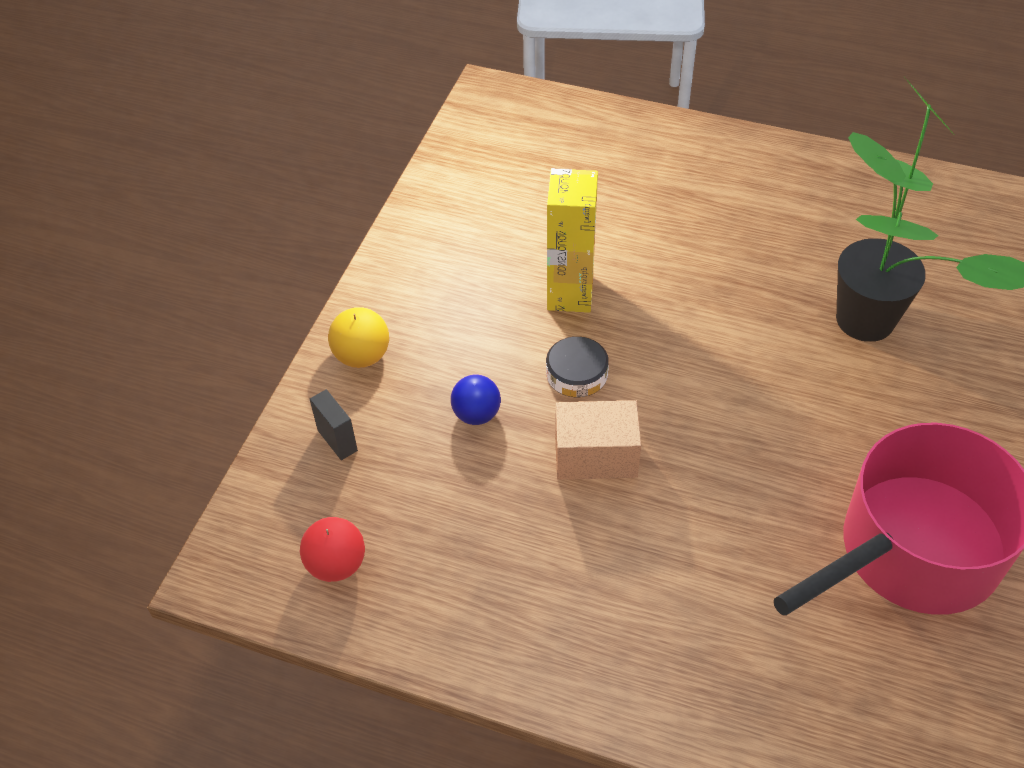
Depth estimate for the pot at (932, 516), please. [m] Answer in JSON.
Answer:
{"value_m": 1.49}
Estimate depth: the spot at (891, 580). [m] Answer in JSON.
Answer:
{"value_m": 1.39}
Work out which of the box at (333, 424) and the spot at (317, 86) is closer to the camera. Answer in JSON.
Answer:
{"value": "box at (333, 424)"}
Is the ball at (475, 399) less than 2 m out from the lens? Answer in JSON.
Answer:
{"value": true}
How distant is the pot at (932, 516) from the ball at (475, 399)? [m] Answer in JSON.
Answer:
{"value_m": 0.59}
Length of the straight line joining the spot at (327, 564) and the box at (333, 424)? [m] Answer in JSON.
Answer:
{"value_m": 0.19}
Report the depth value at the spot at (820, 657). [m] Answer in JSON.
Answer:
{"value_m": 1.38}
